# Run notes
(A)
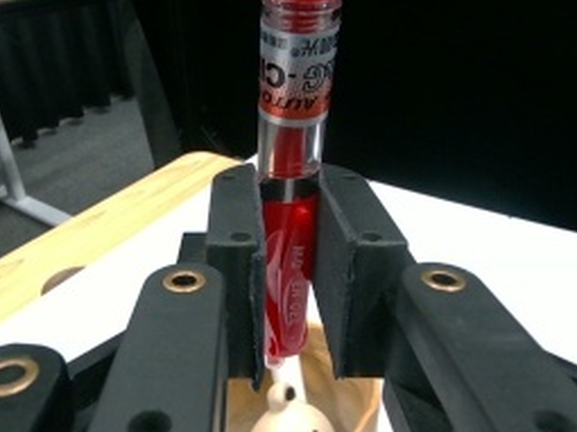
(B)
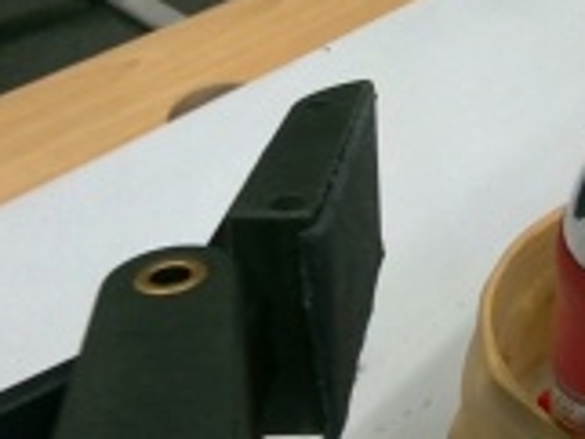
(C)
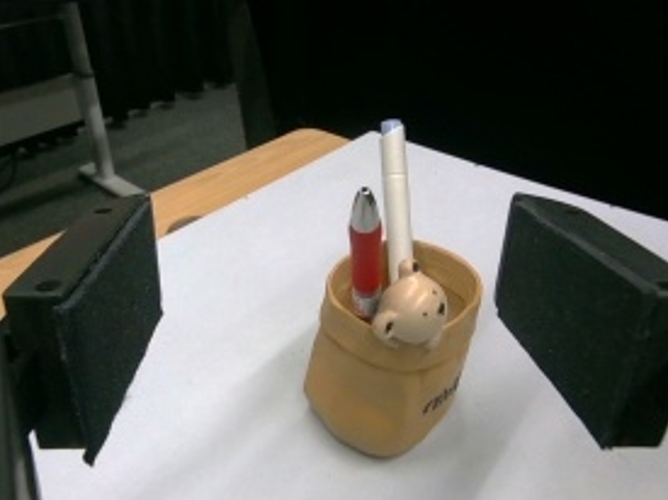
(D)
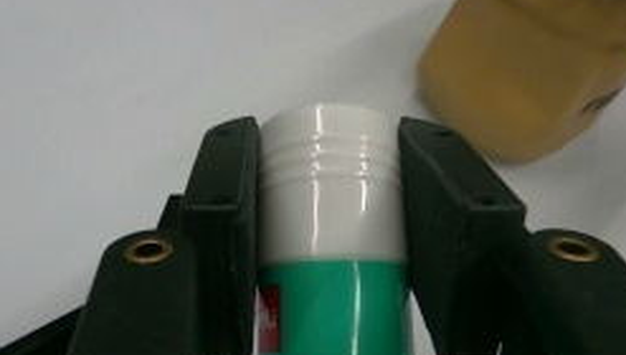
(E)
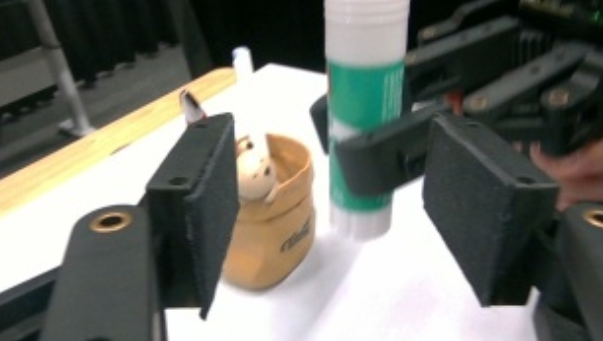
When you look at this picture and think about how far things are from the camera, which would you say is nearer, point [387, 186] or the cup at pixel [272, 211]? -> point [387, 186]
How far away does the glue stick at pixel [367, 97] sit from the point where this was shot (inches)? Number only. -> 5.5
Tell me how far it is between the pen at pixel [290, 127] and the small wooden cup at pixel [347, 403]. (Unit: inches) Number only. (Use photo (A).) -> 6.2
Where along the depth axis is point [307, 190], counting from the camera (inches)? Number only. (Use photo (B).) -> 3.3
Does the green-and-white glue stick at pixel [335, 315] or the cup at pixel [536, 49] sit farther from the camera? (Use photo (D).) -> cup
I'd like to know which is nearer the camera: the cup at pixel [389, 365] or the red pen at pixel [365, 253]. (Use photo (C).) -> red pen
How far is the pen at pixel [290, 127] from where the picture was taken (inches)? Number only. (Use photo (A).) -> 3.1
